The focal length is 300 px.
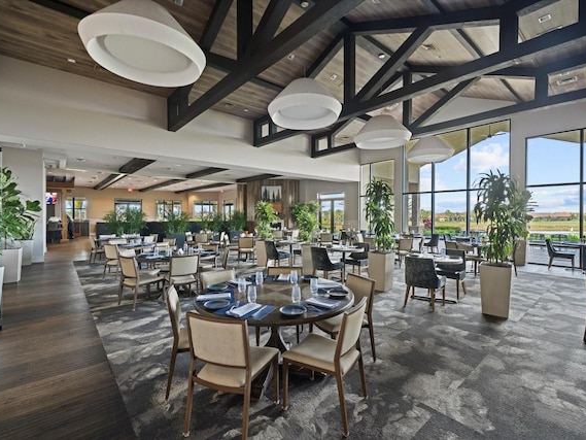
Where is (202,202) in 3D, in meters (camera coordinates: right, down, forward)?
(-7.40, -1.44, 24.32)

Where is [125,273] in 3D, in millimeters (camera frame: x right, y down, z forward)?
(-2728, 870, 4866)

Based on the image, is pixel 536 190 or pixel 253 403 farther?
pixel 536 190

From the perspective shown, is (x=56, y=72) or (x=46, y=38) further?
(x=56, y=72)

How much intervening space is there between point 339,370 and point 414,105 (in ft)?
30.8

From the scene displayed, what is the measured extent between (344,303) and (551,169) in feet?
31.3

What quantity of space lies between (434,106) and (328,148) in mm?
3768

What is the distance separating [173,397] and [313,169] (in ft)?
32.0

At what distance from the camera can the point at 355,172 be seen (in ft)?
43.4

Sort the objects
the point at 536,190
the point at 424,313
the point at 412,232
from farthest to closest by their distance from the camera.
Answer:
the point at 412,232 → the point at 536,190 → the point at 424,313

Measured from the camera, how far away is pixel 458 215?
1033 cm

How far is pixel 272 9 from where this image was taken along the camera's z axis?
3874 mm

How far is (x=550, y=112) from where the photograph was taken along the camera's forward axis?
27.1ft

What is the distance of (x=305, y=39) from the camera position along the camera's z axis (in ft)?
11.7

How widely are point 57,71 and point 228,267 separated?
224 inches

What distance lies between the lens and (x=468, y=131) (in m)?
10.0

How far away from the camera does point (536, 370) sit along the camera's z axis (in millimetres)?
2821

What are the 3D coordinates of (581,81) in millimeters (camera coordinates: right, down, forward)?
(6814, -3261, 6811)

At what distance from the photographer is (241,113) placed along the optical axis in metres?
8.87

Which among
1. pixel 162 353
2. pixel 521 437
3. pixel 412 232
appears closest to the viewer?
pixel 521 437

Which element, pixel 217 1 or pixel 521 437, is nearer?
pixel 521 437

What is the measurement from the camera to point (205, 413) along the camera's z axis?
221cm

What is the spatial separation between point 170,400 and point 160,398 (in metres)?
0.10
